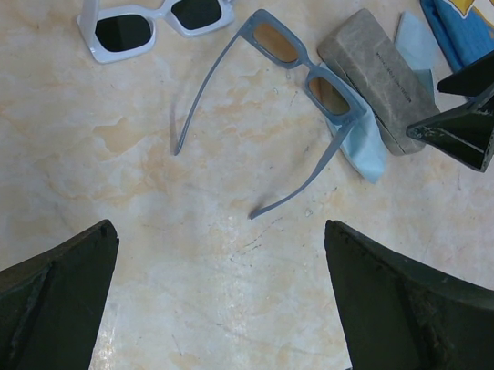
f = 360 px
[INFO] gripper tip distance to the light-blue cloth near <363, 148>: 28.3 centimetres
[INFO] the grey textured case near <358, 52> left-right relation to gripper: right
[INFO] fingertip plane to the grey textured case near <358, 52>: 26.1 centimetres
